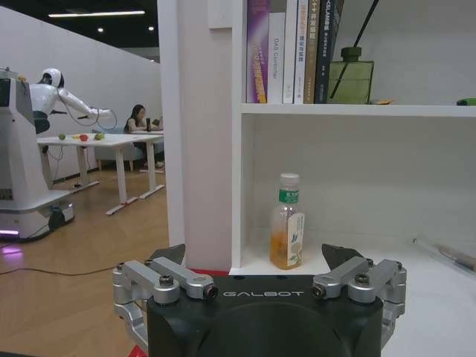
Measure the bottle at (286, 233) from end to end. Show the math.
True span ≈ 20.3 cm
Opposite edges: (285, 269), (289, 173)
Apparent span = √((289 − 285)² + (269 − 173)²) = 96 px
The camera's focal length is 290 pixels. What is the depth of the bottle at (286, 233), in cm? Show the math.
Distance from the camera = focal length × true span ÷ apparent span = 290 × 20.3 ÷ 96 = 61.3 cm
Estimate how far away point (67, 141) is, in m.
3.085
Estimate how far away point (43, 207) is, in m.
2.486
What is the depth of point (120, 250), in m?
2.287
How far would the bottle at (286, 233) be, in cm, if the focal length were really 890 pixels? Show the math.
Distance from the camera = focal length × true span ÷ apparent span = 890 × 20.3 ÷ 96 = 188.2 cm
